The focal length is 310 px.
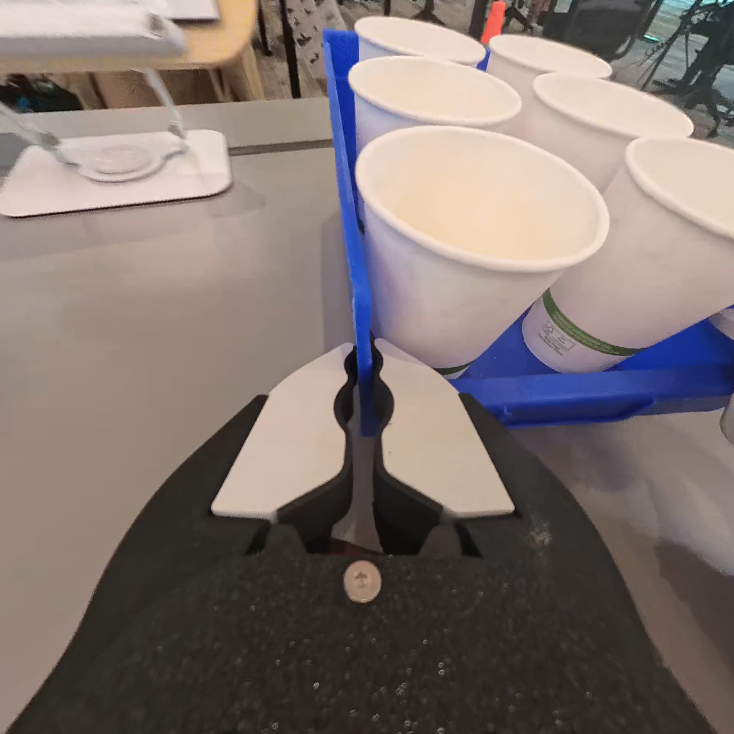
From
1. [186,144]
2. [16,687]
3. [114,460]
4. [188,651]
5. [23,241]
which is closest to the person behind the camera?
[188,651]

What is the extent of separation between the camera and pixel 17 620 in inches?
5.59

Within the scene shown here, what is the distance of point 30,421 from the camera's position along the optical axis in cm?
19.3

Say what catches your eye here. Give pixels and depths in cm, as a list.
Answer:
- blue tray (359,329): 10.3 cm
- white stand (115,174): 33.9 cm
- grey table (159,317): 24.3 cm

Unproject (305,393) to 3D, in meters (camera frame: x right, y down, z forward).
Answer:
(-0.019, 0.008, 0.096)

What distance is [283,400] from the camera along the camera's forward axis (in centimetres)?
9.3

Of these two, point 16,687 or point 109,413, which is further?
point 109,413

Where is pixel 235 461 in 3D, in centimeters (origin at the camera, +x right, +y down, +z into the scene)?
(-3.1, 2.3, 7.3)

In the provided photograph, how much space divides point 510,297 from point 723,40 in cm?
392.8

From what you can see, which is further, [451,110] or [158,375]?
[158,375]

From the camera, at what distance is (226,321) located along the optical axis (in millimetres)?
244

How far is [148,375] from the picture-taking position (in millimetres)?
215

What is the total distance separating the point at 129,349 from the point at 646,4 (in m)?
3.23

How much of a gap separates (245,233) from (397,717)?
346 mm

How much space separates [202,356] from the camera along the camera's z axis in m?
0.23

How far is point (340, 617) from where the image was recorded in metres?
0.04

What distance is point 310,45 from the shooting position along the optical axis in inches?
67.64

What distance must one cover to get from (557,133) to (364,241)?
14.4cm
